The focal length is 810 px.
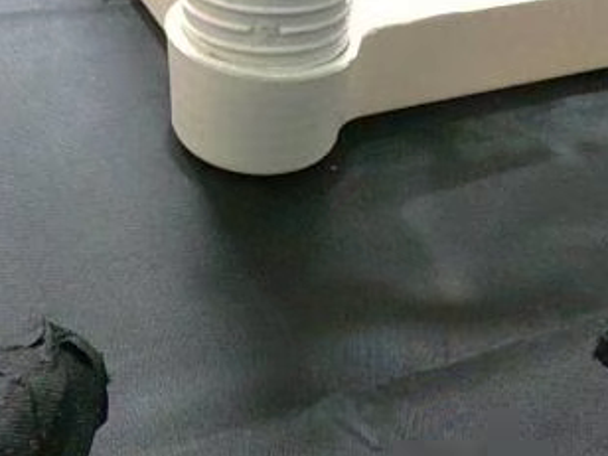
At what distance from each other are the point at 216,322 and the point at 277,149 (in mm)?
62

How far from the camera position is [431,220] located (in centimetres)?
24.5

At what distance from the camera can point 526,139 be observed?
28.5 centimetres

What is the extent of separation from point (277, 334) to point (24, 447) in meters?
0.130

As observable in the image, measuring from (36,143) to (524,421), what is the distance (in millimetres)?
168

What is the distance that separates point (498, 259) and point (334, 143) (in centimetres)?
6.9

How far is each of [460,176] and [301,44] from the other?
0.074 meters

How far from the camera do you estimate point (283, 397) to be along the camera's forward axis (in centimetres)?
19.0

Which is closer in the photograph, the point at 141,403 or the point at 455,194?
the point at 141,403

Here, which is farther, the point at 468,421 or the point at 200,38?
the point at 200,38

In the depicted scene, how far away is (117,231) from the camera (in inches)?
8.85

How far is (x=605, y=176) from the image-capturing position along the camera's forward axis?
10.79 inches

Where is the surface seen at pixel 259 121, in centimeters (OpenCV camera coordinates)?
(-1.4, -3.1, 23.4)

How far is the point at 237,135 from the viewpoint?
0.237 meters

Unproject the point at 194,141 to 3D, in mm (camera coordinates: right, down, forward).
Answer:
(-35, -27, 248)

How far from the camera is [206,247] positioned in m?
0.224

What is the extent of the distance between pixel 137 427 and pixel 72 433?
0.094m

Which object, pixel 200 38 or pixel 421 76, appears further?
pixel 421 76

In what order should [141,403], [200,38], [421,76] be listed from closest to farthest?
[141,403] < [200,38] < [421,76]

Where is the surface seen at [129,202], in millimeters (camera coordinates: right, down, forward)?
(-52, -8, 234)

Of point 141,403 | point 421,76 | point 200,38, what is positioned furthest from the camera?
point 421,76

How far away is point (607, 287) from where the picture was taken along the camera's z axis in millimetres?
232

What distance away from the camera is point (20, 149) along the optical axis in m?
0.247
